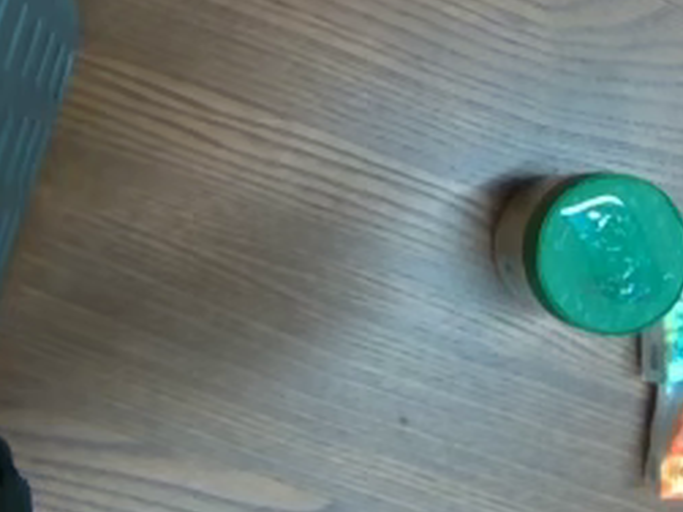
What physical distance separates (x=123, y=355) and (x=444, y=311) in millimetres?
149

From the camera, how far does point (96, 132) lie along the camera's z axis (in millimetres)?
420

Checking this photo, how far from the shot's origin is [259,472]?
1.414 feet

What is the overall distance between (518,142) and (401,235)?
0.073 metres

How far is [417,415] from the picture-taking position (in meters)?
0.431

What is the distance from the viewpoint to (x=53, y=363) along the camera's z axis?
426 millimetres

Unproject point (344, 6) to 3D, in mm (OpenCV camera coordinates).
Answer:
(2, -119, 419)

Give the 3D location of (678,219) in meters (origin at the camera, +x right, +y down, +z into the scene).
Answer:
(0.136, -0.014, 0.342)

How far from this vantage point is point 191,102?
0.420m

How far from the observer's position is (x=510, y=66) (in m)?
0.423

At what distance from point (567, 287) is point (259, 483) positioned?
179 mm

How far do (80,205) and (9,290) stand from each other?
0.160 feet

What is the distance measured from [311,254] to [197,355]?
0.070 meters

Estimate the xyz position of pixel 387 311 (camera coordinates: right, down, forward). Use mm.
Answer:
(23, 26, 428)

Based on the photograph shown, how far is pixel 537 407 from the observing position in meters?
0.432

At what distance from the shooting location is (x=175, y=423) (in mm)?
429

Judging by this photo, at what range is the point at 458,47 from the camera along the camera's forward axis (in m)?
0.422

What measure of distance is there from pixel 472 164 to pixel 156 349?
171mm
